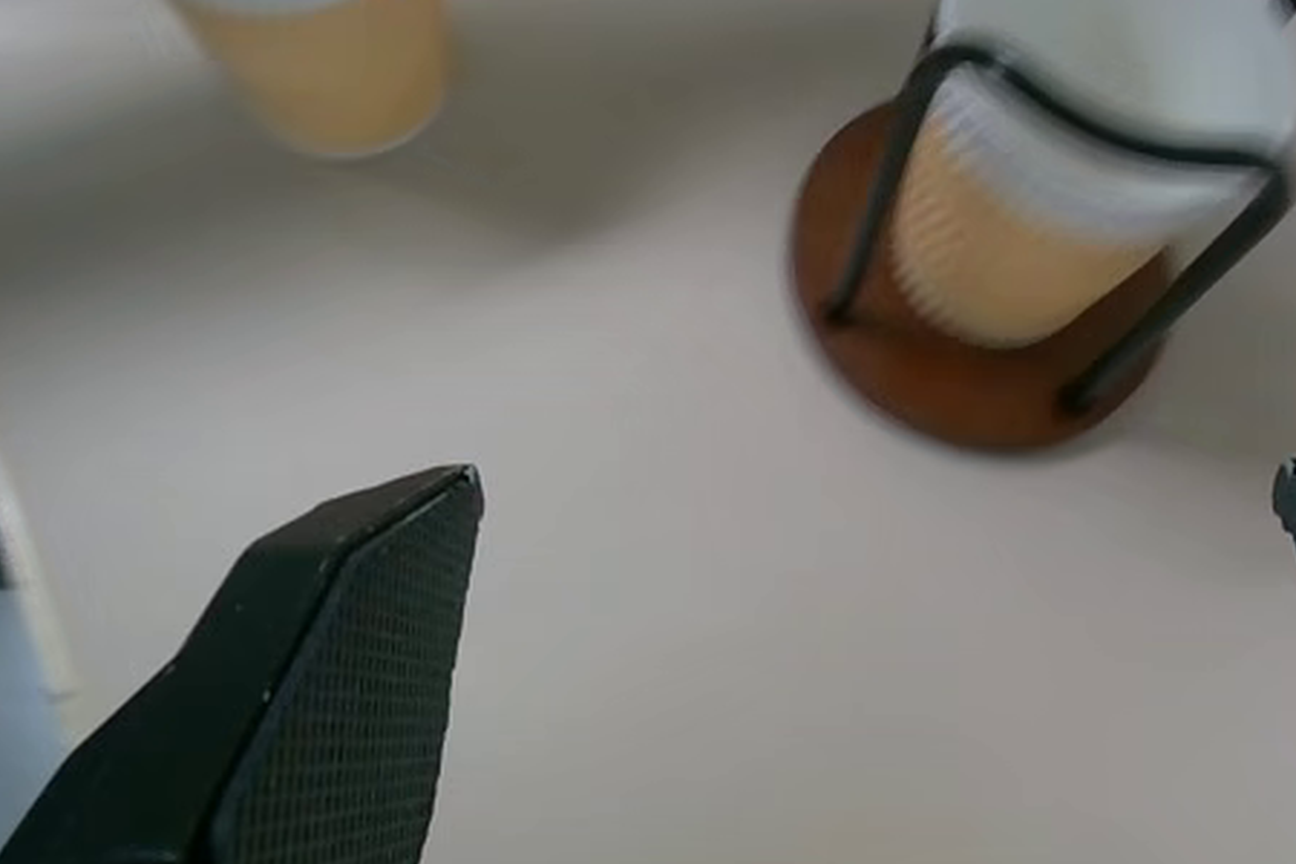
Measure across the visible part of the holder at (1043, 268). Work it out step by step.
Real span ≈ 10.7 cm
Opposite edges: (807, 183), (1178, 317)
Span in pixels = sqrt((1178 - 807)^2 + (317 - 183)^2) = 394 px
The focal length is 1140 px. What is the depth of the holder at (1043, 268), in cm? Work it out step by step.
Depth = focal length * real span / span in pixels = 1140 * 10.7 / 394 = 31.0 cm
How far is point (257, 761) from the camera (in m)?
0.061
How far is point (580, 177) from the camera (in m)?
0.313
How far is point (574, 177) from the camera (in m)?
0.313
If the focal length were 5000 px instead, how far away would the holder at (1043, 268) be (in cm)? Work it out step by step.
Depth = focal length * real span / span in pixels = 5000 * 10.7 / 394 = 135.8 cm
